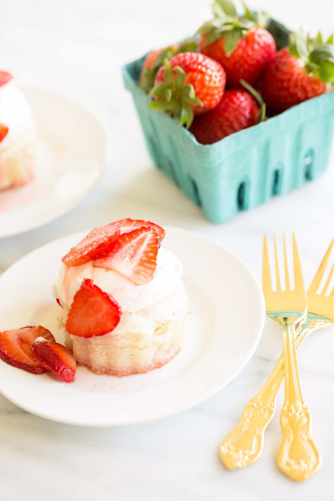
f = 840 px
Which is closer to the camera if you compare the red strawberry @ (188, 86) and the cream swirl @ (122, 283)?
The cream swirl.

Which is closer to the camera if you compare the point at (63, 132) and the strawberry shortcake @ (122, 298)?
The strawberry shortcake @ (122, 298).

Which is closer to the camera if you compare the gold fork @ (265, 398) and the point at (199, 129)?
The gold fork @ (265, 398).

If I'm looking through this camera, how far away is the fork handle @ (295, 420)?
42.7 cm.

